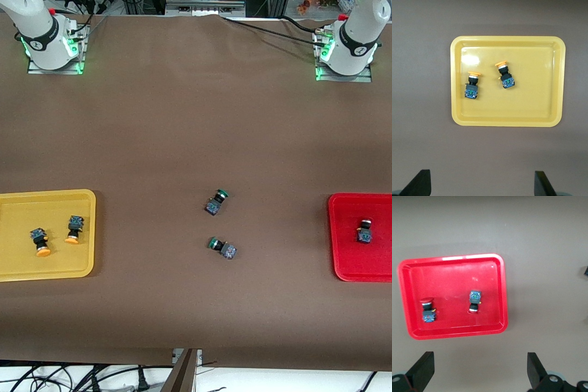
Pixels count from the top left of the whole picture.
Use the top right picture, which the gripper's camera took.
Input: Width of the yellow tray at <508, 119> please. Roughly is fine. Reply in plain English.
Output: The true width of the yellow tray at <508, 119> is 34 cm.
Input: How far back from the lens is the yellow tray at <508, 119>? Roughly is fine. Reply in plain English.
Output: The camera sees the yellow tray at <508, 119> at a depth of 56 cm.
